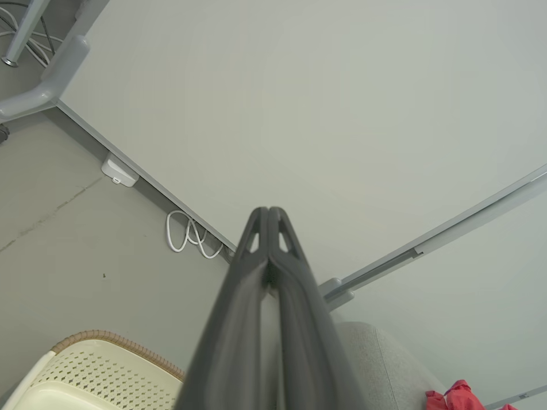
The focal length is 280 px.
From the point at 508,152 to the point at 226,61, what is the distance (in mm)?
745

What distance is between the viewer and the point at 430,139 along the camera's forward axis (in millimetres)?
693

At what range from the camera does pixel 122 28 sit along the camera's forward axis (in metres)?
0.594

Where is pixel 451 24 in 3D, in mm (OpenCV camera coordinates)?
(377, -382, 560)

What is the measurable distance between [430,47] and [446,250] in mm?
600

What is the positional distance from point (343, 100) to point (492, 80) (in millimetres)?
342

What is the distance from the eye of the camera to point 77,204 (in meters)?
0.651

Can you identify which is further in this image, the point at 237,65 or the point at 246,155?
the point at 246,155

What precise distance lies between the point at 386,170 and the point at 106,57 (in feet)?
2.422

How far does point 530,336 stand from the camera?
41.88 inches

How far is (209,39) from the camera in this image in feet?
1.968

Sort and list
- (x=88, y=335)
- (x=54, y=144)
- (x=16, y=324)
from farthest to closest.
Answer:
(x=54, y=144), (x=16, y=324), (x=88, y=335)

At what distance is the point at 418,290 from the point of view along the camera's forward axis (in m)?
0.971

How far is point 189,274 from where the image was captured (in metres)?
0.797

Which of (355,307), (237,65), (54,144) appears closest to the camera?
(237,65)

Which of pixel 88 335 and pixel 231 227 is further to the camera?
pixel 231 227

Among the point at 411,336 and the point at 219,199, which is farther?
the point at 411,336

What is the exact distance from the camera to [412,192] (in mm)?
775

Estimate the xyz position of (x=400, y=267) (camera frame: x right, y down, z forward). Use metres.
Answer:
(0.420, 0.207, 0.922)

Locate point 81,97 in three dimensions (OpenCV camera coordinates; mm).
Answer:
(-472, -266, 675)

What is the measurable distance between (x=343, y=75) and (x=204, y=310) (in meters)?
0.688

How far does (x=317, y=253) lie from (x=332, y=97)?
0.481m

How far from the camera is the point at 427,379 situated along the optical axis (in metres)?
0.659
